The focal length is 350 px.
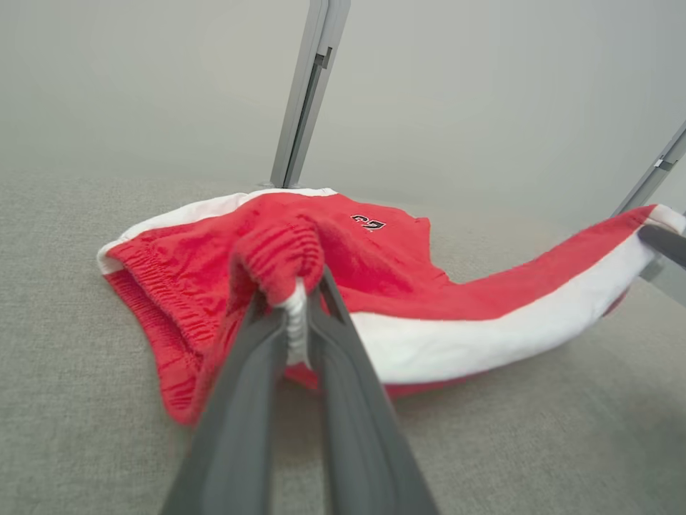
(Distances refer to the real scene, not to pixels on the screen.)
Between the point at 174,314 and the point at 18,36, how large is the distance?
56.0 cm

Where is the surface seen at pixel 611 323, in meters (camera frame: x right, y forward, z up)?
(0.272, 0.379, -0.067)

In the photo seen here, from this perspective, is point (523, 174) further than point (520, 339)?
Yes

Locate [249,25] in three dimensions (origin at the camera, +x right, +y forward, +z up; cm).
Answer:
(-14.6, 52.2, 36.4)

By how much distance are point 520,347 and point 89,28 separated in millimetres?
645

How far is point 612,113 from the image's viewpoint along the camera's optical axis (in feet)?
2.925

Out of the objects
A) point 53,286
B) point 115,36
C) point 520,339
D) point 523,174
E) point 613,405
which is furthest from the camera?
point 523,174

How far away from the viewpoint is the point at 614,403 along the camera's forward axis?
0.915ft

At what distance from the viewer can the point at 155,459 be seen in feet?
0.458

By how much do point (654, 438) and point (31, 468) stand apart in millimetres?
374

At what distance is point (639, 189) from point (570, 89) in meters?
0.518

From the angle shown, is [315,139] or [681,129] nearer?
[315,139]

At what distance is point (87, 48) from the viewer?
0.462 metres

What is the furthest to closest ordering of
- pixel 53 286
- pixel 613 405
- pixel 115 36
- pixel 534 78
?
pixel 534 78, pixel 115 36, pixel 613 405, pixel 53 286

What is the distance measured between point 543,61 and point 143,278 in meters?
0.870

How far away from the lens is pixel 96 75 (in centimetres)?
48.6

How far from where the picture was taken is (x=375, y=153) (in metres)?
0.747

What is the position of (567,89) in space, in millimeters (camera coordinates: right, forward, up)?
(496, 804, 374)

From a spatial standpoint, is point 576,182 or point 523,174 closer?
point 523,174

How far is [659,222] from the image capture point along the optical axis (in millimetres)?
238

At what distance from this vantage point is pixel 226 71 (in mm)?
549

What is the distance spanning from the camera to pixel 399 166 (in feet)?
2.585

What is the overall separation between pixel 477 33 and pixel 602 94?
0.397 m
